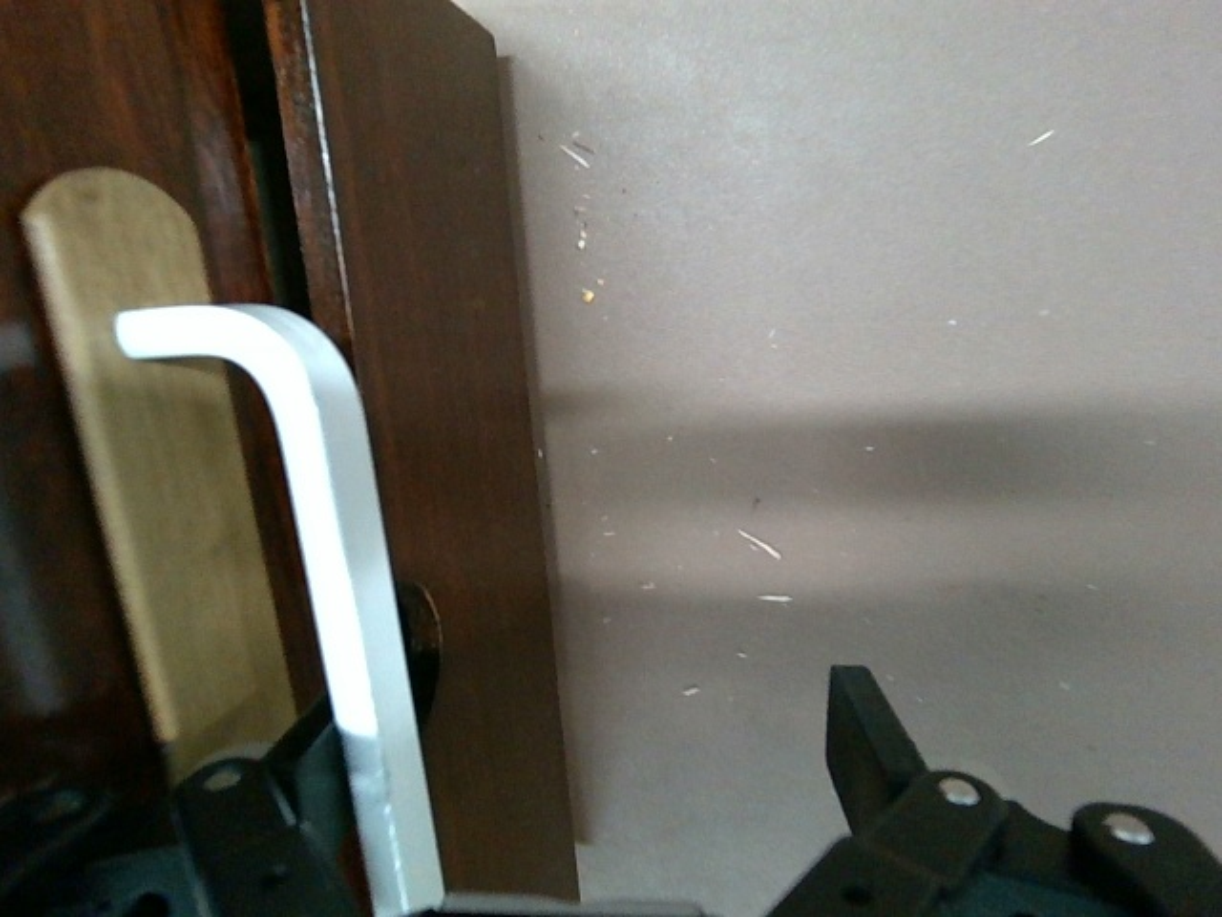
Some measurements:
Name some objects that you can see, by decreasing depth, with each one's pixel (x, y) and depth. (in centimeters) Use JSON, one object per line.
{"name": "dark brown wooden cabinet", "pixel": [342, 163], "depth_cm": 14.8}
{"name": "light wooden strip", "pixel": [161, 444], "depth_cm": 12.1}
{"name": "silver metal handle", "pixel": [308, 386], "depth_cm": 11.2}

